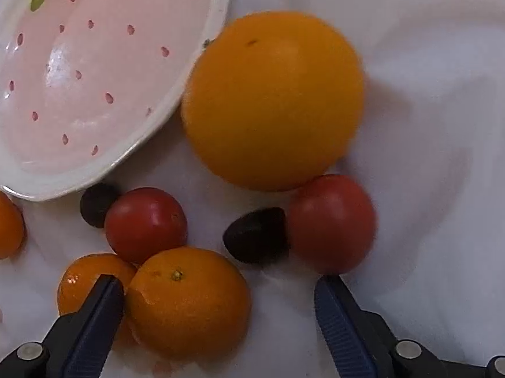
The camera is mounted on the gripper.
After a 180-degree roll of the camera about its lens axis, is the mandarin located at [189, 301] pictured to the left or right of the big orange located at [270, 100]?
a. right
b. left
-> a
Were the wrist camera rolled upside down about its lens axis, would the mandarin located at [189, 301] show up to the right or left of the big orange located at [270, 100]?
a. left
b. right
-> b
